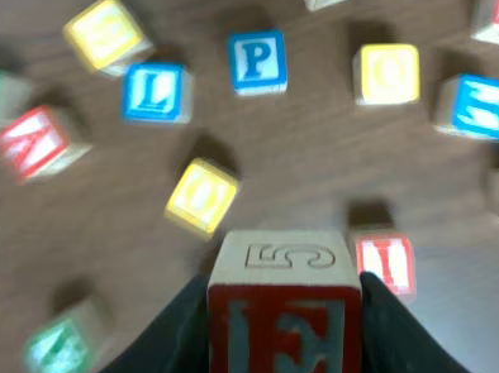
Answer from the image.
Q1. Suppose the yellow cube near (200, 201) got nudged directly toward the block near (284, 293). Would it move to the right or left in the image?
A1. right

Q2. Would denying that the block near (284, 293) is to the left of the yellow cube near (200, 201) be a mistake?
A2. no

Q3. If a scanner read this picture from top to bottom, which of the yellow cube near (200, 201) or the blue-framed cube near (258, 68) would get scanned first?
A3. the blue-framed cube

